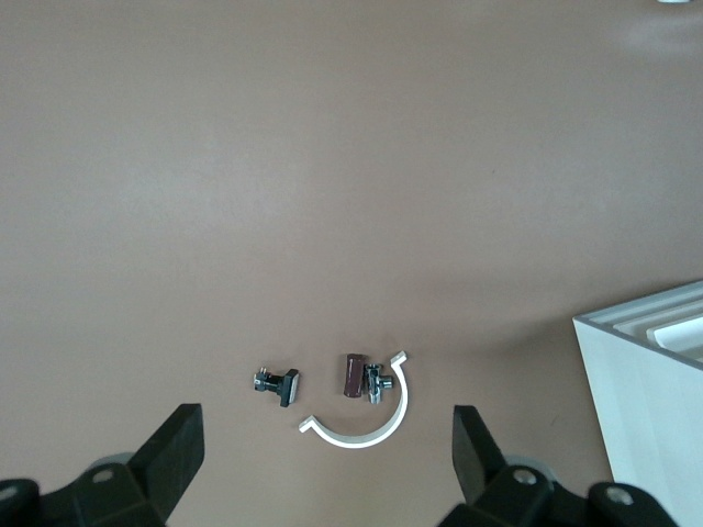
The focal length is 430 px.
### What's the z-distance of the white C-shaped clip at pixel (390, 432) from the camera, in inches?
Looks like 25.9 in.

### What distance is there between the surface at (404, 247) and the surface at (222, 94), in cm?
Just about 35.0 cm.

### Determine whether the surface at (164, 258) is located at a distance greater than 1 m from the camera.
no

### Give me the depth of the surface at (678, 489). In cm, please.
Somewhere near 51.8 cm.

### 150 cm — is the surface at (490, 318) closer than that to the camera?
yes

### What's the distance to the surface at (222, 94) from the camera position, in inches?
Maybe 24.4 in.

